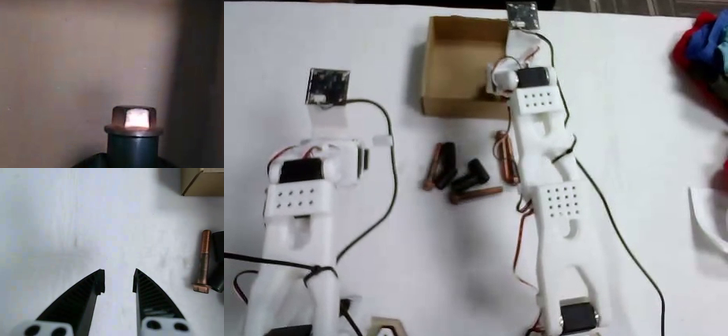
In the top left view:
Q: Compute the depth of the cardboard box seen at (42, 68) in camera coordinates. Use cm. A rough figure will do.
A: The camera is 18 cm from the cardboard box seen at (42, 68).
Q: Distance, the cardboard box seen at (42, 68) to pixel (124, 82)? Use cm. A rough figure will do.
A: Just about 4 cm.
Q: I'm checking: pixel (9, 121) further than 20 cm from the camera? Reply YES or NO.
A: NO
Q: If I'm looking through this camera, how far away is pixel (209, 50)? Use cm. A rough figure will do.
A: About 16 cm from the camera.
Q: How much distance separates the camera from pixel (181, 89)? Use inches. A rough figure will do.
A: Depth: 6 in.
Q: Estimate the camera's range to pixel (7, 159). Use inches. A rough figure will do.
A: Approximately 6 in.
